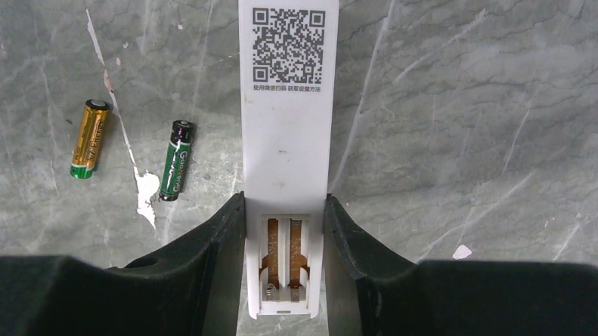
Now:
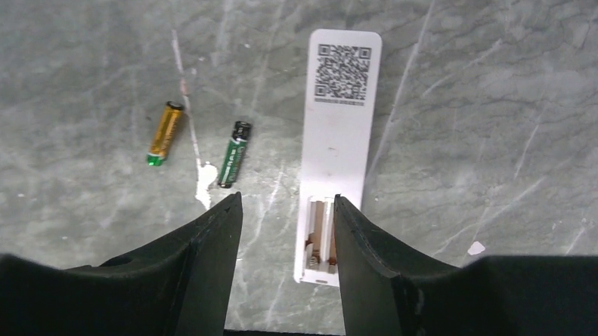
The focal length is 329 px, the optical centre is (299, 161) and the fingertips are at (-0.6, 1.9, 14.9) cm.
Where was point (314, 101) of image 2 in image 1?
[253, 89]
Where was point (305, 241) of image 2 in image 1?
[259, 269]
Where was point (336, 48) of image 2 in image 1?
[277, 13]
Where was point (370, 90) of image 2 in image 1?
[328, 71]
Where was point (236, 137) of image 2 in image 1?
[175, 140]
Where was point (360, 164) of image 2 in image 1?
[320, 168]
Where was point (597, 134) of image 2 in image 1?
[594, 119]
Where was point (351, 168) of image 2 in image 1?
[308, 173]
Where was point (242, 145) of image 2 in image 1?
[184, 149]
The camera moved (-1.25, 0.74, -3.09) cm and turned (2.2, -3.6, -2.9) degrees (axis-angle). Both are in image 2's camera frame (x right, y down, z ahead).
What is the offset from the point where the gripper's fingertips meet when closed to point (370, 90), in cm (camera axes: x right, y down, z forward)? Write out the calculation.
Same point in image 1: (328, 71)
Lens distortion: too large to triangulate
Depth by eye ≈ 16.2 cm
Right of the camera = (x − centre x) × depth / focal length = (370 − 299) × 16.2 / 329 = 3.5 cm
Down from the camera = (y − centre y) × depth / focal length = (90 − 161) × 16.2 / 329 = -3.5 cm
Offset = (right, down, depth) − fingertips = (3.5, -3.5, 16.2) − (-0.6, 1.9, 14.9) = (4.1, -5.4, 1.3) cm
Between the fingers? no
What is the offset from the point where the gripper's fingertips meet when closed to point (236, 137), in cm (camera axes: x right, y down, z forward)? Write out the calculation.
Same point in image 1: (175, 140)
Lens distortion: small
With the camera's turn undone = (175, 140) rotated by (-2.2, 3.6, 2.9) degrees = (199, 147)
Parallax in x = 199 − 236 = -37 px
Pixels from centre = 199 − 299 = -100 px
Depth = (focal length × move right − pixels from centre × move ahead) / parallax = (329 × (-1.25) − (-100) × (-3.09)) / (-37) = (-411.25 − 309) / (-37) = -720.25 / (-37) = 19.5 cm
Right of the camera = (x − centre x) × depth / focal length = (236 − 299) × 19.5 / 329 = -3.7 cm
Down from the camera = (y − centre y) × depth / focal length = (137 − 161) × 19.5 / 329 = -1.4 cm
Offset = (right, down, depth) − fingertips = (-3.7, -1.4, 19.5) − (-0.6, 1.9, 14.9) = (-3.1, -3.3, 4.6) cm
Between the fingers? no
